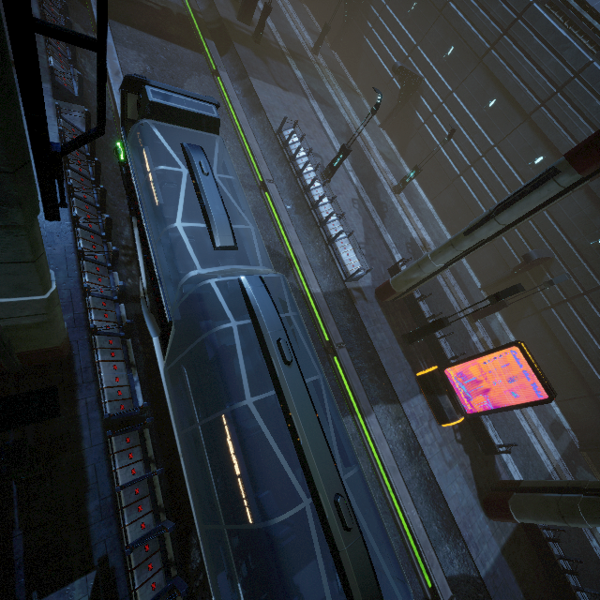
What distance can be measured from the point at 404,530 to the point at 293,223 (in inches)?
595

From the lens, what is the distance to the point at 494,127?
22156 mm

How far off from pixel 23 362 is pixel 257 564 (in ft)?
24.0

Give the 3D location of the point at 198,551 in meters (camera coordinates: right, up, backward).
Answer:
(-2.83, -7.00, -8.34)

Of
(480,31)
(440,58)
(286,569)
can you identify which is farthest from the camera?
(440,58)

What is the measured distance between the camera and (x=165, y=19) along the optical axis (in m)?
20.7

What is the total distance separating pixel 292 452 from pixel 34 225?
630cm

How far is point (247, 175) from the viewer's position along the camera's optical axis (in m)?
17.4

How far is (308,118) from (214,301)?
772 inches

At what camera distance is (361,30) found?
99.0 ft

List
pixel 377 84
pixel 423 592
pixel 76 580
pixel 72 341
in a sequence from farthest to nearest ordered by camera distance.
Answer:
pixel 377 84
pixel 423 592
pixel 72 341
pixel 76 580

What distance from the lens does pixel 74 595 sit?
636 centimetres

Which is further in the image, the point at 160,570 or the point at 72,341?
the point at 72,341

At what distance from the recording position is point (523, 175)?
831 inches

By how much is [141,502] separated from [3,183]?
7.31m

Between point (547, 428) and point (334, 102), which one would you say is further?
point (334, 102)

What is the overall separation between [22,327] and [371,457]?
12413 mm

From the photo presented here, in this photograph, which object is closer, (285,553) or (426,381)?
(285,553)

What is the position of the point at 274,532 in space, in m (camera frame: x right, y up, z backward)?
(-0.44, -3.99, -5.16)

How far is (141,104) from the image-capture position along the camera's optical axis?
797cm

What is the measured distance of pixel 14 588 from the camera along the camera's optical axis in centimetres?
602

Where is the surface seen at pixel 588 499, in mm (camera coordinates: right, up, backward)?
(10368, -7165, -10789)

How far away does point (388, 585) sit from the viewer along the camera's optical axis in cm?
1074
